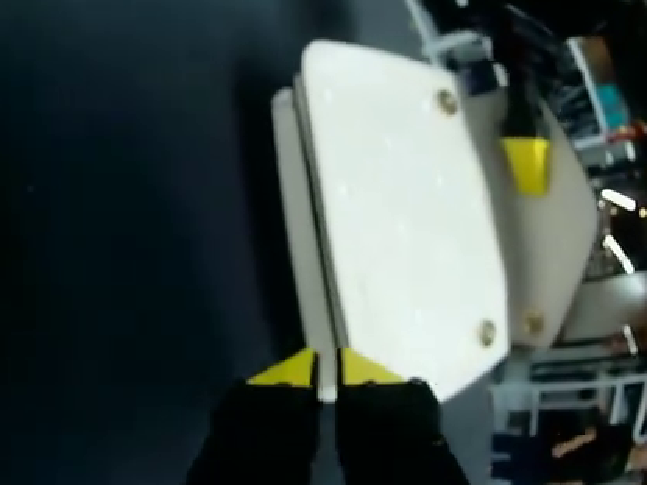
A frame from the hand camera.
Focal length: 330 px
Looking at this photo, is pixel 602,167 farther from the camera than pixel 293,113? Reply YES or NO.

YES

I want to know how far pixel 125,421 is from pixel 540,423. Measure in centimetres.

405.2

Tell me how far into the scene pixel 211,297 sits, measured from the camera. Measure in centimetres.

15.0

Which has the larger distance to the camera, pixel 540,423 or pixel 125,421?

pixel 540,423

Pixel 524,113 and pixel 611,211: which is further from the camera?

pixel 611,211

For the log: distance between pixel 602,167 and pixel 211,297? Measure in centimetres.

330.3

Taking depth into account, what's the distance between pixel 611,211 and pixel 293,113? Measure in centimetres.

447.1

